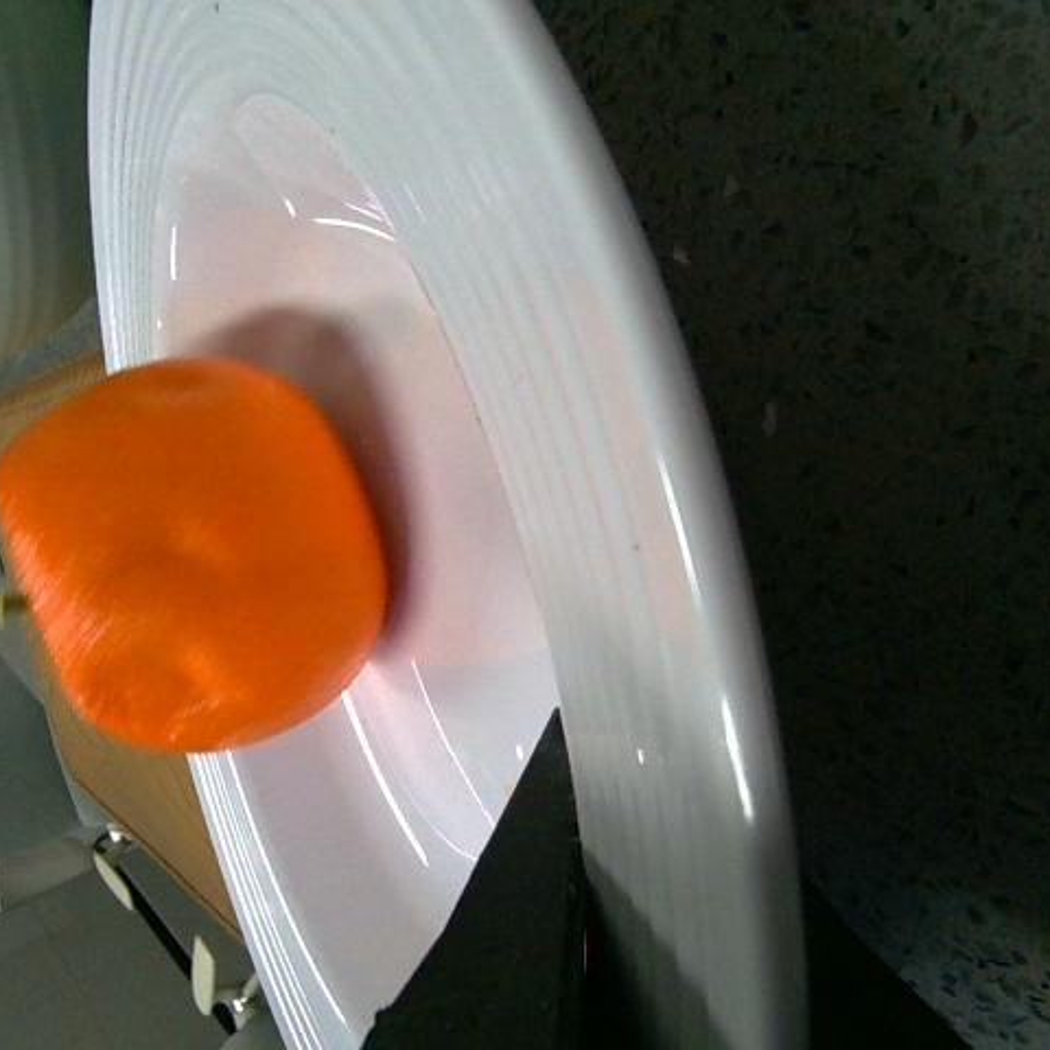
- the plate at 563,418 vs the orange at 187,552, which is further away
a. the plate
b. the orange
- b.
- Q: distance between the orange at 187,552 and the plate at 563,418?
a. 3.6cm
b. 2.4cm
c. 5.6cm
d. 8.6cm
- d.
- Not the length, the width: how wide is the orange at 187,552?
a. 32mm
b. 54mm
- b.
